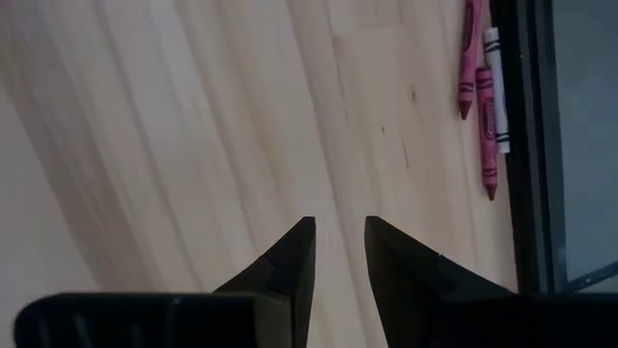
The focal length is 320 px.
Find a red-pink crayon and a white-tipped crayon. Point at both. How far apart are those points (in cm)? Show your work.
Red-pink crayon: at (484, 72), depth ~ 20.2 cm
White-tipped crayon: at (490, 35), depth ~ 19.9 cm
Offset in the image plane ~ 2.3 cm
Depth offset = 20.2 - 19.9 = 0.3 cm
Total distance = sqrt(offset in the image plane**2 + depth offset**2) = sqrt(2.3**2 + 0.3**2) = 2.3 cm
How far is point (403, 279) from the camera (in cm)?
7.2
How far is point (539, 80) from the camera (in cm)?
20.0
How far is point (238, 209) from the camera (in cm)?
18.3
